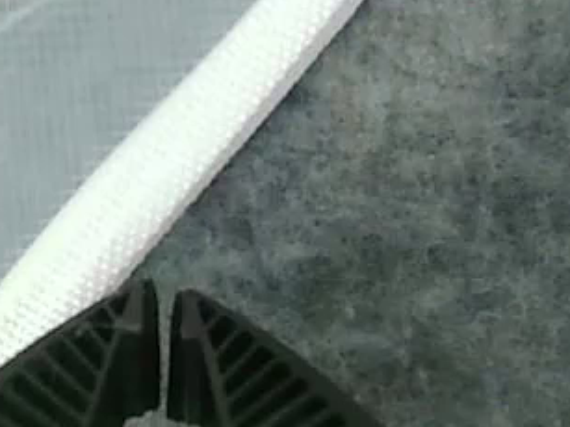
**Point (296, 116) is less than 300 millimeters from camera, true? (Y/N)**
Y

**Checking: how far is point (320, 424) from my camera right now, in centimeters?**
10.1 centimeters

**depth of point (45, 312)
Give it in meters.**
0.130 meters

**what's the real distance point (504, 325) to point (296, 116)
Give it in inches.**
2.0 inches

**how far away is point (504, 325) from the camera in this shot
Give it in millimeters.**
148 millimeters

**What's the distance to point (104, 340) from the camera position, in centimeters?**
11.9 centimeters

